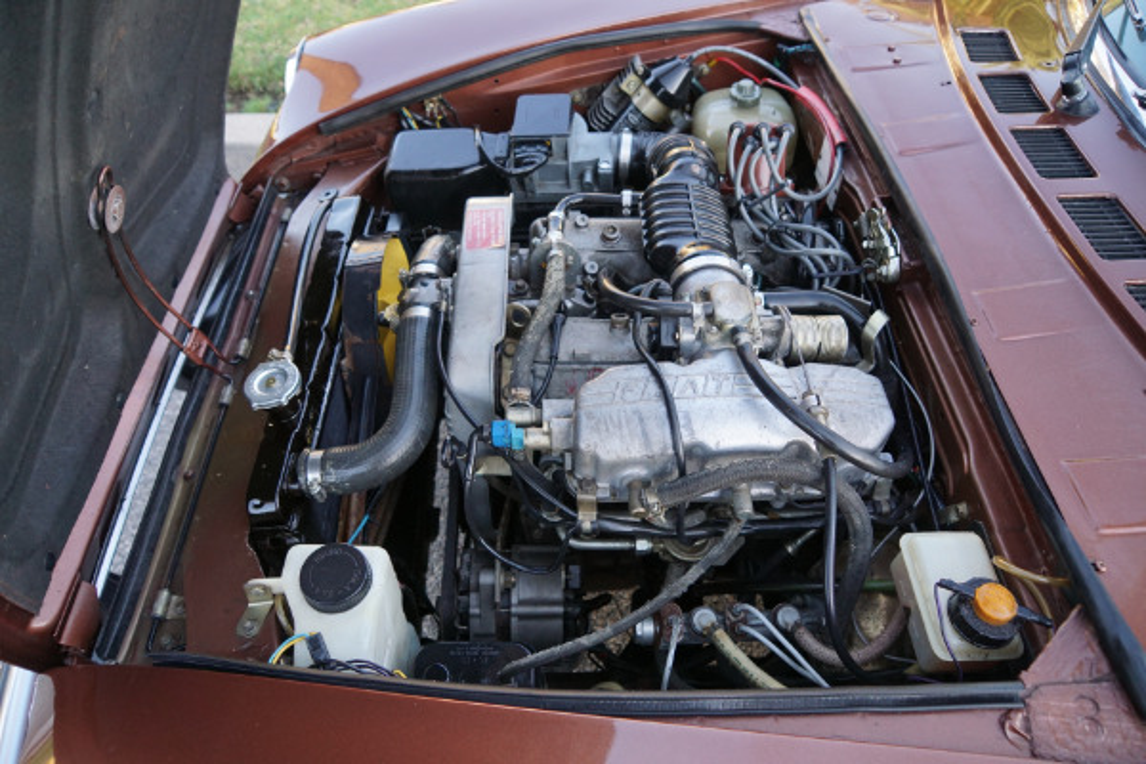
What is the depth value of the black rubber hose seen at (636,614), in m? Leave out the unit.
1.17
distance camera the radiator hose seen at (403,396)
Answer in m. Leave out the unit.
1.26
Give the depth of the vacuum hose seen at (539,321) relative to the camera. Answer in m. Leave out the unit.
1.25
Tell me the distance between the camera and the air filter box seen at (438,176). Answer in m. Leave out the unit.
1.56
